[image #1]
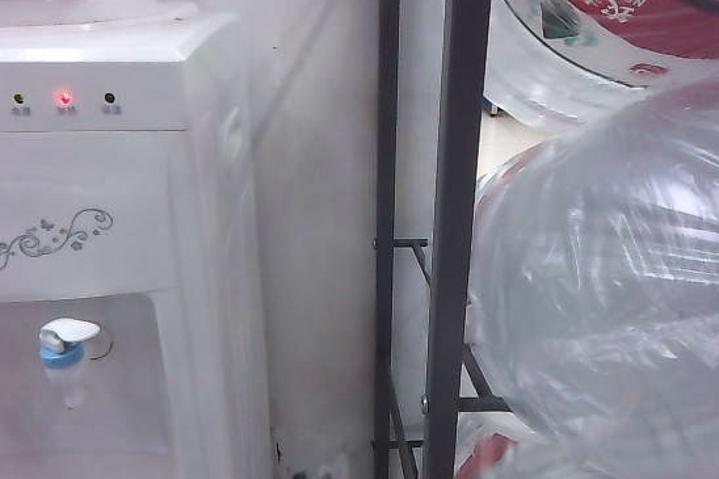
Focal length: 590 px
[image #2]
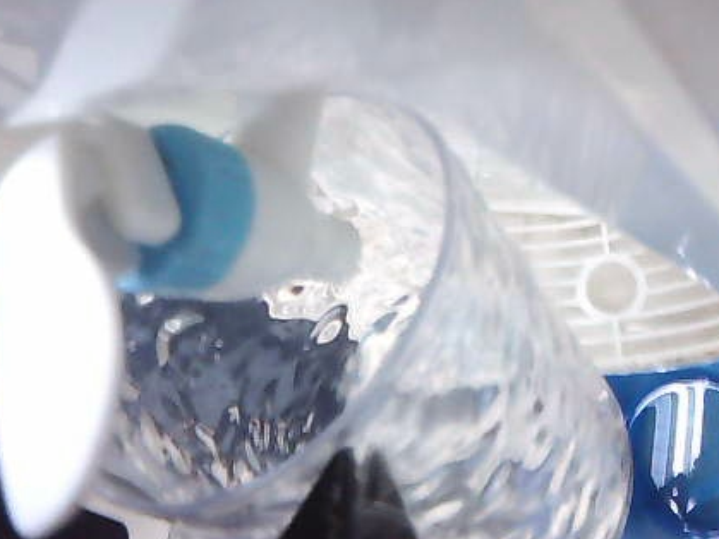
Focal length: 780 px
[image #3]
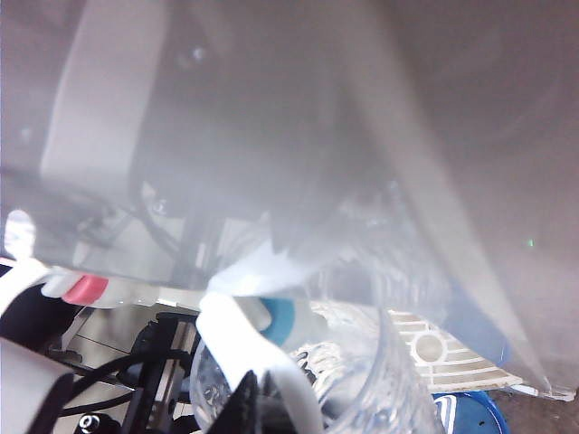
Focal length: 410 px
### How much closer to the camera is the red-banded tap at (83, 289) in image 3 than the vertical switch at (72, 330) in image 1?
18.7 centimeters

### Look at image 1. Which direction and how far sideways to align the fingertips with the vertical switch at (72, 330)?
Left by 17.7 centimeters

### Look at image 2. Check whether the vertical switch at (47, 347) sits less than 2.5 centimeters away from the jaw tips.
No

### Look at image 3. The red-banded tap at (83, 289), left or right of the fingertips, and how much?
Left by 8.7 centimeters

